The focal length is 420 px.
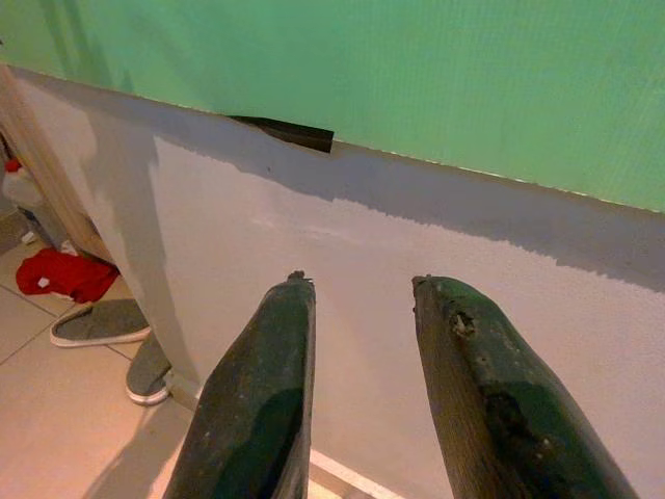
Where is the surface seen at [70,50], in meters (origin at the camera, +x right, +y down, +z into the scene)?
(-0.208, -0.156, 0.327)

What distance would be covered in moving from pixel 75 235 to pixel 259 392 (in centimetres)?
108.2

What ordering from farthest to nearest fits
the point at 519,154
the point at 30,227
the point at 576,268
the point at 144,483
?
the point at 30,227
the point at 144,483
the point at 576,268
the point at 519,154

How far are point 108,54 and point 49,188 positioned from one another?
2.433 ft

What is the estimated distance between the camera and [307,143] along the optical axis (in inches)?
10.21

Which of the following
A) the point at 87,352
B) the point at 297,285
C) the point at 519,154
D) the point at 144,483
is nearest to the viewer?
the point at 297,285

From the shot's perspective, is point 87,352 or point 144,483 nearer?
point 144,483

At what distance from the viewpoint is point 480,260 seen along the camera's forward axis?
0.853 ft

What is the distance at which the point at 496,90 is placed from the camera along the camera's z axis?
0.185 metres

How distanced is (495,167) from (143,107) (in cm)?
27.9

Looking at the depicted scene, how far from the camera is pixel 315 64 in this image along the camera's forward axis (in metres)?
0.222

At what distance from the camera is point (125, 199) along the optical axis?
45.8cm

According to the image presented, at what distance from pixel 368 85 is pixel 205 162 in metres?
0.178

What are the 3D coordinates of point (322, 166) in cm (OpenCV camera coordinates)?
(-0.7, -5.4, 27.9)

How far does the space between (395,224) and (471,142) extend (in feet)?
0.282

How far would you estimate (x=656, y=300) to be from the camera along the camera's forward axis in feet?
0.721

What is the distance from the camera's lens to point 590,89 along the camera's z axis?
16.7cm

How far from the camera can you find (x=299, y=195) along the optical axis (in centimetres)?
30.9

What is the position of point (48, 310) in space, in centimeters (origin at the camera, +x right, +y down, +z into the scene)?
(-67.4, 14.8, 98.0)

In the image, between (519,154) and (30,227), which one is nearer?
(519,154)

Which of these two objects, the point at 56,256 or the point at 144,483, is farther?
the point at 56,256

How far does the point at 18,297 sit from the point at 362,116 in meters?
1.131

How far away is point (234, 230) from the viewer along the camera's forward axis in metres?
0.381
